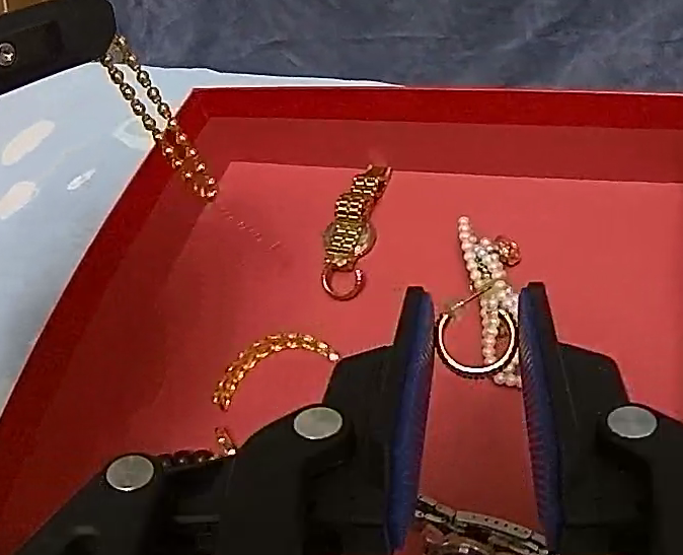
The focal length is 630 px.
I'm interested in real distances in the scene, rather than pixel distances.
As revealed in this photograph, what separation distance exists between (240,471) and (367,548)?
0.74 inches

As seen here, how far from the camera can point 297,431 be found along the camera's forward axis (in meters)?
0.085

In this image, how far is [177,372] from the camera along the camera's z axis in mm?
257

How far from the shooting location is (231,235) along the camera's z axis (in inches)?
11.49

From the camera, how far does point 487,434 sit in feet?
0.671

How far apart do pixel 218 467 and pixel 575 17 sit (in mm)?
698

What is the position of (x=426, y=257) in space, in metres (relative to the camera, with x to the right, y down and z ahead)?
(0.034, -0.008, 0.253)

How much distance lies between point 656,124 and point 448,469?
0.492ft

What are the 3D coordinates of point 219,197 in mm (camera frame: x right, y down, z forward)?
(-62, -38, 308)

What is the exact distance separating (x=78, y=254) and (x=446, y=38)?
60.5 centimetres

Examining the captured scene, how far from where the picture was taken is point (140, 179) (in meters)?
0.263

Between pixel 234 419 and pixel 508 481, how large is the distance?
104 mm

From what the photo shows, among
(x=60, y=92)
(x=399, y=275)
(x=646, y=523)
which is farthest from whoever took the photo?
(x=60, y=92)

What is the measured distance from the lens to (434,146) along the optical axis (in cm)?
26.2

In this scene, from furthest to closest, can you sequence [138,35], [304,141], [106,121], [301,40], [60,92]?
1. [138,35]
2. [301,40]
3. [60,92]
4. [106,121]
5. [304,141]

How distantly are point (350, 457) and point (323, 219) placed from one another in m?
0.203

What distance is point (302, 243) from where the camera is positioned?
0.908 feet

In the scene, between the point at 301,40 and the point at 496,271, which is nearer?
the point at 496,271

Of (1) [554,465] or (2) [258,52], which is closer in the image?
(1) [554,465]

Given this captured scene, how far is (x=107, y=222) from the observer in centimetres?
25.1

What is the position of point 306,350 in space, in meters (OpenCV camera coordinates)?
(-0.014, 0.029, 0.246)

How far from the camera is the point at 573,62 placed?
26.52 inches

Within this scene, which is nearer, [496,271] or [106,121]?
[496,271]
